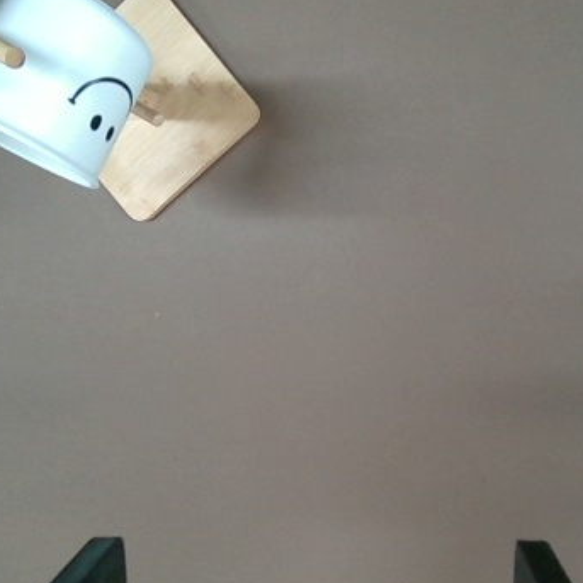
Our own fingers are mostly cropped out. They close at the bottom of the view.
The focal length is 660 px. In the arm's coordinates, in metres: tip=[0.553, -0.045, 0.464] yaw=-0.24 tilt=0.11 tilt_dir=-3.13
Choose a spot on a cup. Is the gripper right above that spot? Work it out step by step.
Cup: pixel (56, 111)
Going straight down, the gripper lands at: (402, 334)
Offset right in the image ~ -0.160 m
Offset up in the image ~ 0.154 m
Image right, in the arm's axes = (cos(yaw), sin(yaw)) = (cos(-0.24), sin(-0.24)) = (0.971, -0.238)
Image up, in the arm's axes = (-sin(yaw), cos(yaw)) = (0.238, 0.971)
Move = offset right * image right + offset up * image up = -0.160 * (0.971, -0.238) + 0.154 * (0.238, 0.971) = (-0.119, 0.188) m
Goal = tip + move = (0.553, -0.045) + (-0.119, 0.188) = (0.434, 0.143) m
Distance to move = sqrt((-0.119)**2 + 0.188**2) = 0.222 m
Lined up (within 0.02 m)? 0.222 >= 0.02, so no
